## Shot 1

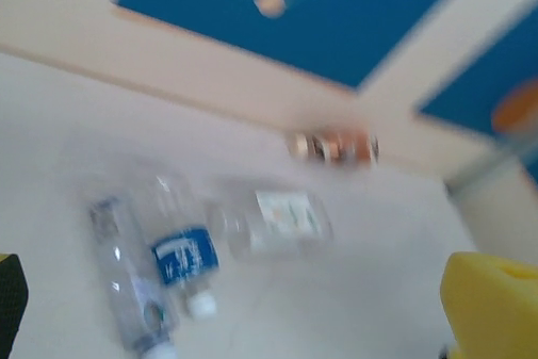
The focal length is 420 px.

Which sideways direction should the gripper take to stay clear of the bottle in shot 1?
right

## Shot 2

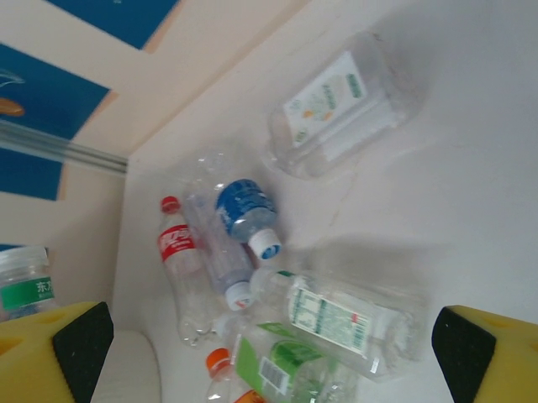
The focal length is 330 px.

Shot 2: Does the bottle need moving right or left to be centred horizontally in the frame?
left

